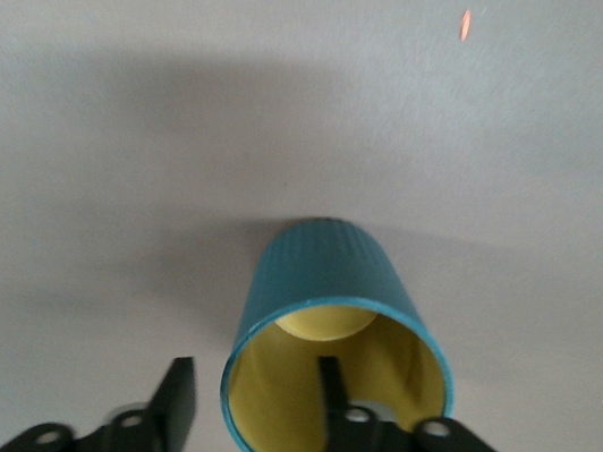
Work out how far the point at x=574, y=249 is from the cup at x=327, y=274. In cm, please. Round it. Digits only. 14
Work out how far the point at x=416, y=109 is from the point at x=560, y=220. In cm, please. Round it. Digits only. 9
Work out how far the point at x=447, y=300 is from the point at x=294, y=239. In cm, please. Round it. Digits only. 9
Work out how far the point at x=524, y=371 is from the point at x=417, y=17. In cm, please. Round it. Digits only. 19
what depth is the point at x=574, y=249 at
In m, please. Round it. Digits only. 0.22
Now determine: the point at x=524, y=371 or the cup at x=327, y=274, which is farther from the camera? point at x=524, y=371
